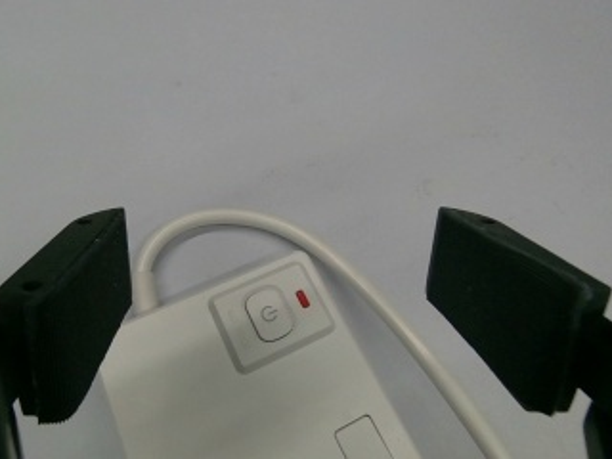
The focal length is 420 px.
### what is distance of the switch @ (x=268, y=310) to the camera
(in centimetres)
Approximately 14.8 cm.

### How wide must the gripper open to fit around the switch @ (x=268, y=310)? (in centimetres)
That'd be about 1.3 cm.

